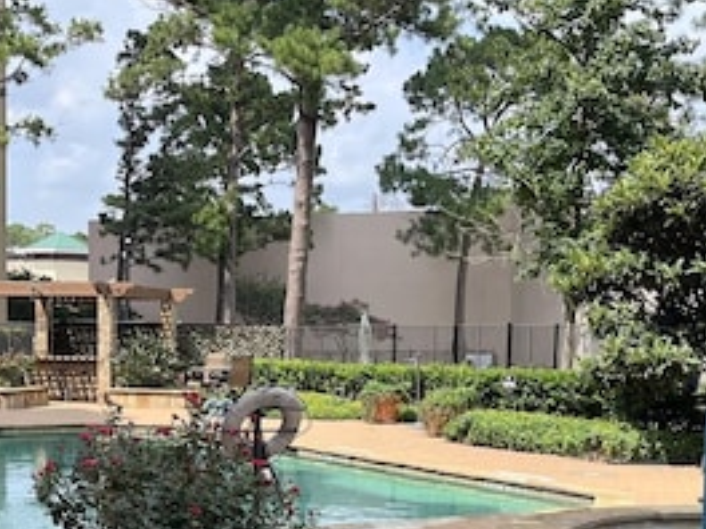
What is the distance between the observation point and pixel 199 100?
32.3 meters

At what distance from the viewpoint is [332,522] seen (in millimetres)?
12430

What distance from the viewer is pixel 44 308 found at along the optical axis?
27.7 meters

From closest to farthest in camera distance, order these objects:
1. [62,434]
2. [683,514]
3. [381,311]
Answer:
[683,514] < [62,434] < [381,311]

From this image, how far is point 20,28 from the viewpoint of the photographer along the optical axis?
32.9m

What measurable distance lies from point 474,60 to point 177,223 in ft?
31.2

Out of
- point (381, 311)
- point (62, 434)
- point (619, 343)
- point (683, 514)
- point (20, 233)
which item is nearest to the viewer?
point (683, 514)

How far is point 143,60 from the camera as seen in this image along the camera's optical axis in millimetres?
30679

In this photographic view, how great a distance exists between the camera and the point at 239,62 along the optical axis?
103 ft

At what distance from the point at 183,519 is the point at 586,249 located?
43.3ft

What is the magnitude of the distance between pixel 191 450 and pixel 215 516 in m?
0.58

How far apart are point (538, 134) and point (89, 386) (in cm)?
1165

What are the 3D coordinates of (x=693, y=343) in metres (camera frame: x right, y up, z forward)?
(4.60, -1.09, 17.37)

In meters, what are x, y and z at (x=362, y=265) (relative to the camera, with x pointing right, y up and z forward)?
(0.25, -0.07, 36.66)

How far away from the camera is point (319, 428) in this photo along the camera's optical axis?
2164 cm

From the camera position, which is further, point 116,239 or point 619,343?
point 116,239

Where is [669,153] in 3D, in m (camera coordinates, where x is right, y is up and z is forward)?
(4.15, 1.43, 17.12)

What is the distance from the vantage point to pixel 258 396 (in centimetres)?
711

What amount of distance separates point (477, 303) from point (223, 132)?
8.45 meters

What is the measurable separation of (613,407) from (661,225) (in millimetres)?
2778

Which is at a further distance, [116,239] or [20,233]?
[20,233]

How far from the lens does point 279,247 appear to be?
38.2 m

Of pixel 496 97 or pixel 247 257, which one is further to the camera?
pixel 247 257
